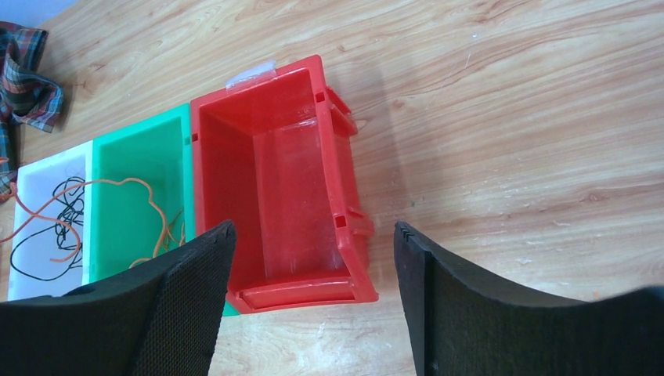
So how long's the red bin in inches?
7.1 in
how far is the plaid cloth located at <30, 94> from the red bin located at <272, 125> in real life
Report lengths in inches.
16.4 in
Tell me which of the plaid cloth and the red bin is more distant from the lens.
the plaid cloth
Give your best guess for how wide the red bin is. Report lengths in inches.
5.0 in
